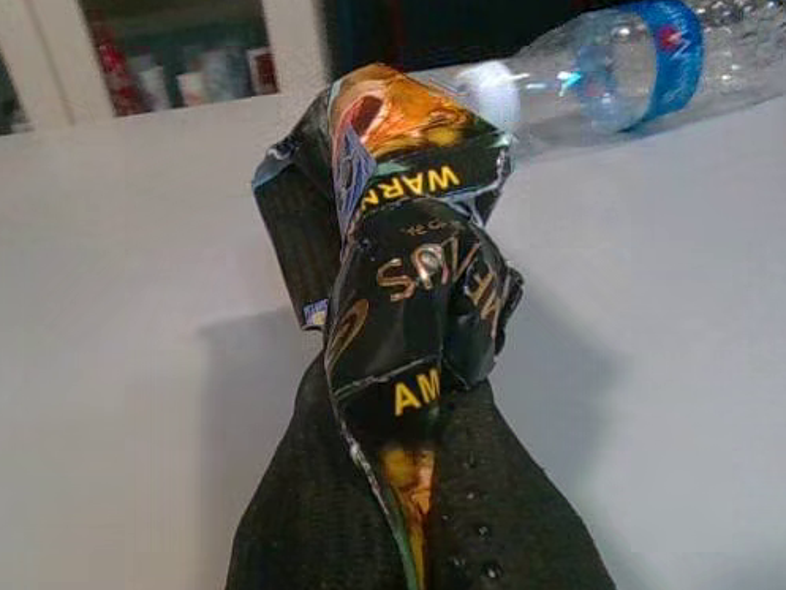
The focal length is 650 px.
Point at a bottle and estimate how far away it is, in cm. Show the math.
Pixel: (712, 48)
Edges: (616, 8), (644, 121)
Span in the image = √((644 − 616)² + (121 − 8)²) = 116 px
True span ≈ 5.0 cm
Depth = focal length × true span / span in the image = 650 × 5.0 / 116 = 28.0 cm
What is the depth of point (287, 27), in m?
0.781
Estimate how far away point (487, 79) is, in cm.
26.6
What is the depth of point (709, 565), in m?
0.113
